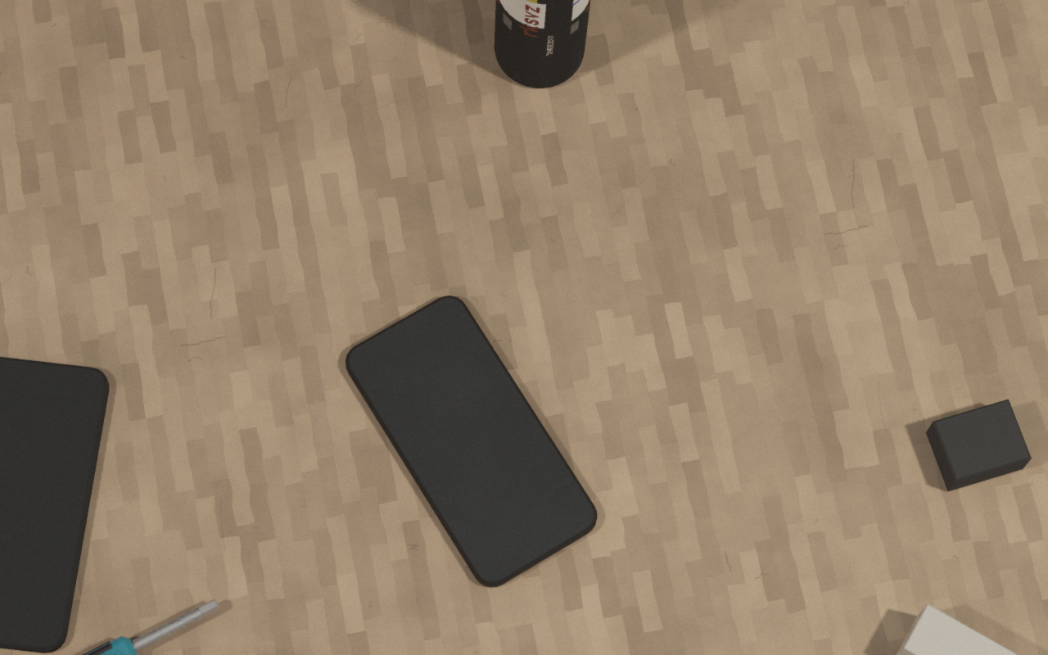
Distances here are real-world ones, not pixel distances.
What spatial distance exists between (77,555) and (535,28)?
0.382 metres

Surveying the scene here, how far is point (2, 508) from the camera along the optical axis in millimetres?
1370

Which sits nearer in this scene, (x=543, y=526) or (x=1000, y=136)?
(x=543, y=526)

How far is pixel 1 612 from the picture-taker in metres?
1.352

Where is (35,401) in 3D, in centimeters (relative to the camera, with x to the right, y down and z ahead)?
(-27.1, 4.1, 139.0)

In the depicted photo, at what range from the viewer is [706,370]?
1.415 metres

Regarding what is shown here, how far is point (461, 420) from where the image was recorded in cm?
139.3

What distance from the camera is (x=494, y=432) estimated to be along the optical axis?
139.1 centimetres

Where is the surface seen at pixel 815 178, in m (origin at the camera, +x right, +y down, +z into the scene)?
(0.169, -0.086, 1.454)

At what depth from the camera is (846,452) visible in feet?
4.599

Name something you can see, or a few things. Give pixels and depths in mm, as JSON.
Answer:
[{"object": "block", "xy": [977, 444], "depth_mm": 1380}]

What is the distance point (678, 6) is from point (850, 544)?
13.33 inches

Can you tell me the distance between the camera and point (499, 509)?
1.377m

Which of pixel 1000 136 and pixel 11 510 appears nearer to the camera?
pixel 11 510

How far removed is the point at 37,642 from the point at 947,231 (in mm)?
562

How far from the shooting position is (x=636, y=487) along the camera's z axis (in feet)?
4.566

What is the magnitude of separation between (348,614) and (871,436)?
308mm

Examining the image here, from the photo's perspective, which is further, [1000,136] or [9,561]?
[1000,136]
